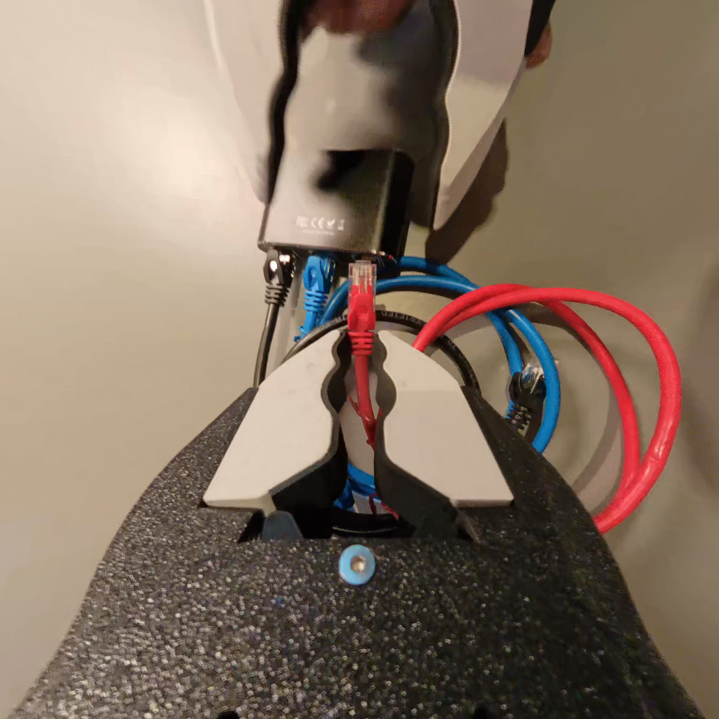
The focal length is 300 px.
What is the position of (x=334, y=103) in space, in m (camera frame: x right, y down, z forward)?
(-0.015, -0.150, 0.177)

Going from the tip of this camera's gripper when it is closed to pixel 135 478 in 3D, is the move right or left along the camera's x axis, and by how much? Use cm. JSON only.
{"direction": "left", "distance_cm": 13.9}

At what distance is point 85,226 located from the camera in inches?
7.55

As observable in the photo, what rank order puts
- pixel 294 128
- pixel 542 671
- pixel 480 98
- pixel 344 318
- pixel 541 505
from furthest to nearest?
pixel 294 128
pixel 344 318
pixel 480 98
pixel 541 505
pixel 542 671

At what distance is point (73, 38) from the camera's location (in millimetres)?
193

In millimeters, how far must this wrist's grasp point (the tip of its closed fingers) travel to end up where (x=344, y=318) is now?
16

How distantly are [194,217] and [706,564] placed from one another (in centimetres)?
34.2

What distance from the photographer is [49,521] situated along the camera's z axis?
0.19 metres

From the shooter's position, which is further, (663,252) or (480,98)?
(663,252)

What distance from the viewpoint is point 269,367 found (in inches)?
7.07

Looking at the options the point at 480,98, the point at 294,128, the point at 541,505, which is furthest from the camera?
the point at 294,128

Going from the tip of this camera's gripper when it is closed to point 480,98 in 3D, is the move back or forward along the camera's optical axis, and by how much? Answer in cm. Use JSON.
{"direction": "back", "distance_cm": 4.5}

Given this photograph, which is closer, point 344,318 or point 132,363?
point 344,318

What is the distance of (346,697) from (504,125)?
23.0cm

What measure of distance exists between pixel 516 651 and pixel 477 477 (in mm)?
30

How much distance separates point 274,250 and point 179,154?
0.10m

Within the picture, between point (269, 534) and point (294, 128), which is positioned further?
point (294, 128)

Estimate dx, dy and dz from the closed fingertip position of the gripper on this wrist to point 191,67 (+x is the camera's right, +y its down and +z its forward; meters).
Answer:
(-0.103, -0.169, 0.042)

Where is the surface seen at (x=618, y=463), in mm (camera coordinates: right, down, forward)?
(138, 55, 161)

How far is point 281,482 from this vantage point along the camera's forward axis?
66 millimetres

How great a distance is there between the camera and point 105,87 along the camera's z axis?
0.627 feet

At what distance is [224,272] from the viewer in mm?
183

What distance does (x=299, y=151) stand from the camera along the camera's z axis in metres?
0.15

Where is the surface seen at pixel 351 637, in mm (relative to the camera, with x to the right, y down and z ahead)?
(-1, 39, 42)

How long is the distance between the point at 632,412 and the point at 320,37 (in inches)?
10.67

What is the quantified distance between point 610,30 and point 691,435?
8.62 inches

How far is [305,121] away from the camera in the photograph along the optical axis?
0.18m
